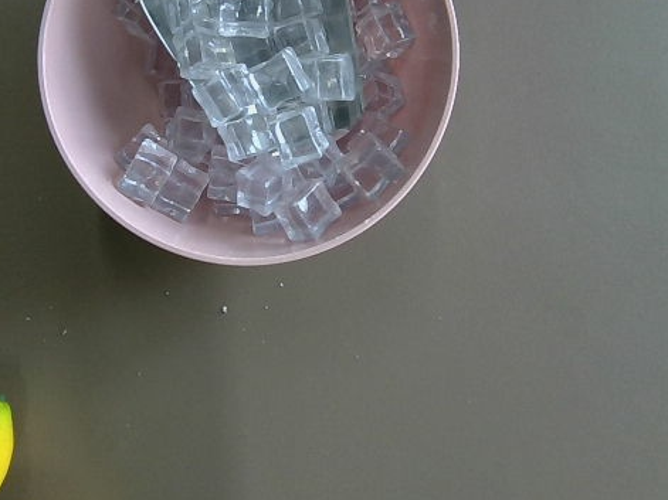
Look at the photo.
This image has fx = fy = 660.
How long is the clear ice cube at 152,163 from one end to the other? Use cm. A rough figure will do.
3cm

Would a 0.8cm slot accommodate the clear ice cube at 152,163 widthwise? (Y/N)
N

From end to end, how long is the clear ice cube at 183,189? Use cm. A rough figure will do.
3cm

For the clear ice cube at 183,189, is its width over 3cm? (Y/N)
N

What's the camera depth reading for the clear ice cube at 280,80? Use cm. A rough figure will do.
32cm

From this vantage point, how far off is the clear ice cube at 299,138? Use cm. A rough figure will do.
32cm

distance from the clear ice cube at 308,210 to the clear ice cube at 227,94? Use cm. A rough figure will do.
7cm

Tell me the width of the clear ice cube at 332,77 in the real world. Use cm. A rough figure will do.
2cm

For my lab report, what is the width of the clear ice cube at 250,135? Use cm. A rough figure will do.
2cm

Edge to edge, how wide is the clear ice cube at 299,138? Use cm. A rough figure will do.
2cm

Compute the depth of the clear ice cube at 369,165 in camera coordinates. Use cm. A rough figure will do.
32cm

